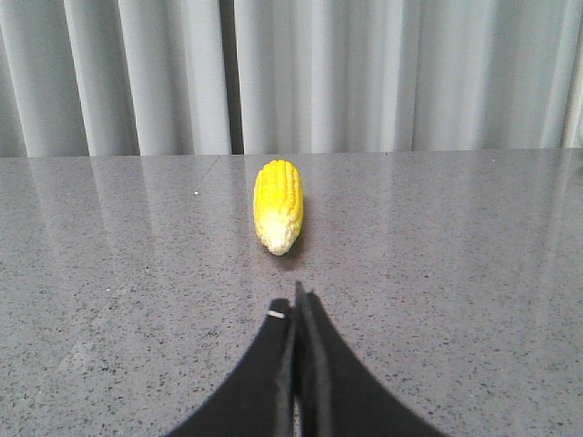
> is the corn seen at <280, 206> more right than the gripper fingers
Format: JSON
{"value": false}
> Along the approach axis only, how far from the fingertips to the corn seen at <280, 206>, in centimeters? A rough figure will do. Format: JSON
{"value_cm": 27}
